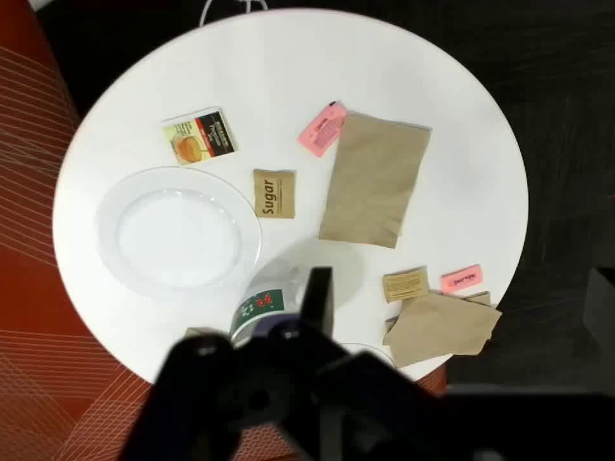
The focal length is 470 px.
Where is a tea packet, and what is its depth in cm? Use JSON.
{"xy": [199, 137], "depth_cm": 51.3}
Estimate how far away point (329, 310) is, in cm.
14.1
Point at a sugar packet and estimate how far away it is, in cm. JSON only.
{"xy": [275, 194], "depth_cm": 56.2}
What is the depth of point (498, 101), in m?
1.372
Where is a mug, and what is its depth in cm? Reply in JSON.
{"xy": [262, 305], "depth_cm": 56.2}
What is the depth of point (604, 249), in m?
1.743
